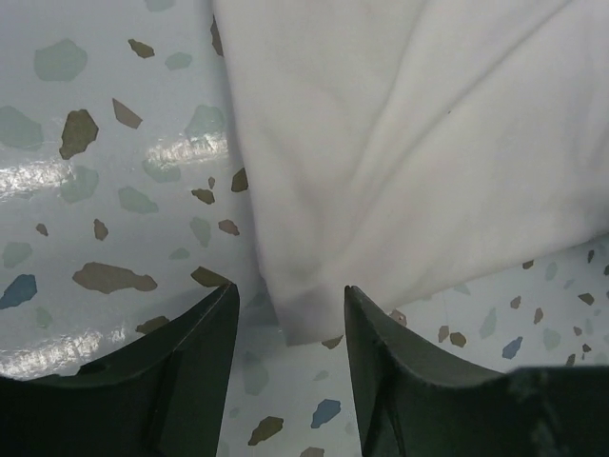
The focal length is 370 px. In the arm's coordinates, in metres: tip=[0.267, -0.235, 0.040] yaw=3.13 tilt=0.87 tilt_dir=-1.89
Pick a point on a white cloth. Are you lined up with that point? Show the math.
White cloth: pixel (423, 138)
Spot straight below the gripper: (270, 280)
Gap right in the image ≈ 0.088 m
Gap up in the image ≈ 0.075 m
Image right, in the arm's axes = (cos(yaw), sin(yaw)) = (cos(3.13), sin(3.13)) = (-1.000, 0.012)
Image up, in the arm's axes = (-sin(yaw), cos(yaw)) = (-0.012, -1.000)
Move = gap right × image right + gap up × image up = 0.088 × (-1.000, 0.012) + 0.075 × (-0.012, -1.000) = (-0.089, -0.074) m
Goal = tip + move = (0.267, -0.235) + (-0.089, -0.074) = (0.178, -0.309) m
Length of the move = √((-0.089)² + (-0.074)²) = 0.116 m
Lined up (within 0.02 m)? 0.116 ≥ 0.02, so no
